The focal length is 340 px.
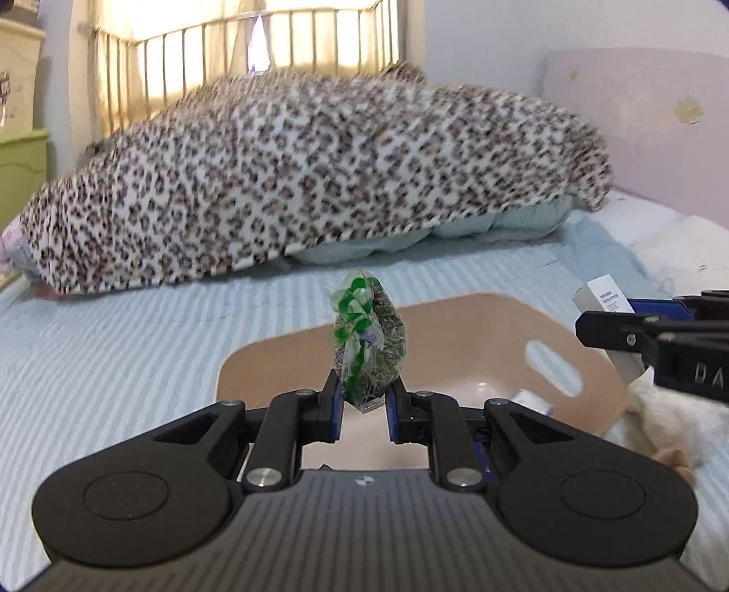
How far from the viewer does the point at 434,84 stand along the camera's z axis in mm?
650

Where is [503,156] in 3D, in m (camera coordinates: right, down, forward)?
(0.275, -0.278, 0.606)

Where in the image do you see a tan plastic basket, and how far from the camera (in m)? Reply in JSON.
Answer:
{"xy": [460, 328], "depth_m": 0.346}

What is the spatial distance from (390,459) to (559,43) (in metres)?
1.702

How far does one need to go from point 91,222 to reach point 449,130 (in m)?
0.731

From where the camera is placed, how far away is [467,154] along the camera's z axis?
0.592 metres

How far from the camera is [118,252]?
53.3 centimetres

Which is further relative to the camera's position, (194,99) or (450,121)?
(194,99)

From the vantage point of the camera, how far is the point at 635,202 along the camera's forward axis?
73.4 cm

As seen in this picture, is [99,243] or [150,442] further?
[99,243]

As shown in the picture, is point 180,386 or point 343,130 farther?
point 343,130

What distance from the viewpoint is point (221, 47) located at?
1332 mm

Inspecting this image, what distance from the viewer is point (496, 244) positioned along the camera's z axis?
717 mm

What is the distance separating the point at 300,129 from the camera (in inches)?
21.19

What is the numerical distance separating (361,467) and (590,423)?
208mm

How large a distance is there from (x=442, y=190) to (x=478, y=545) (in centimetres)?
62.8

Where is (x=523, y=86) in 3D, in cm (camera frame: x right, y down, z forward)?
(68.4, -90.8, 116.3)

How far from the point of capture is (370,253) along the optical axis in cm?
68.4
